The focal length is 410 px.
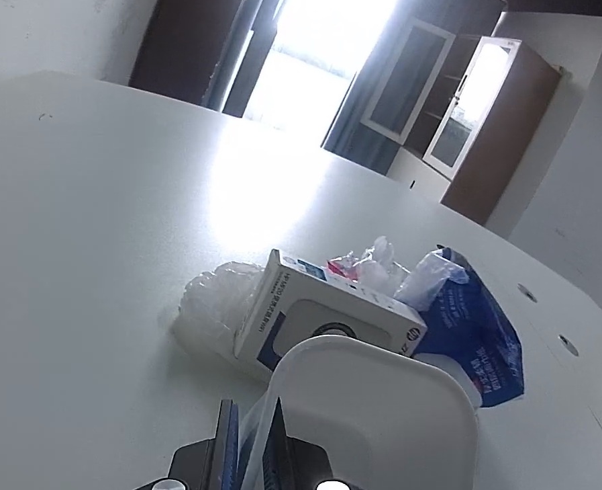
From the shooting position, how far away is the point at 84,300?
282 mm

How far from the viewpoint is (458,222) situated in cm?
121.2

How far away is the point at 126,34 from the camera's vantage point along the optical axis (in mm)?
1689

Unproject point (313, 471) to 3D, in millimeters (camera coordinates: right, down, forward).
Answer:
(4, 48, 79)

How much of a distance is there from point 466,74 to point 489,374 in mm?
2813

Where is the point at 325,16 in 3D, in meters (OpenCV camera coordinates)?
(0.261, -1.933, 3.102)

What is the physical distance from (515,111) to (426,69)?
0.948 m

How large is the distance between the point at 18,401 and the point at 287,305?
0.184 metres

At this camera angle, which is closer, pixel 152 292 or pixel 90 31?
pixel 152 292

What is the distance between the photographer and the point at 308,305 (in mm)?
276

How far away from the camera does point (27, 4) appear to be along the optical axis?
72.6cm

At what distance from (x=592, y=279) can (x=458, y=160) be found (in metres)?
1.393

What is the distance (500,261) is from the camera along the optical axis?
41.64 inches

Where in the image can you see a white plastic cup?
(377, 426)

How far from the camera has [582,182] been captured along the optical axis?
86.75 inches

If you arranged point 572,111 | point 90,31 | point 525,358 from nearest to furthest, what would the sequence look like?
point 525,358 → point 90,31 → point 572,111

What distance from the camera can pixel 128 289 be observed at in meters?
0.317

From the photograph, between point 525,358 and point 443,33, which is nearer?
point 525,358

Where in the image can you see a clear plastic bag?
[215, 298]
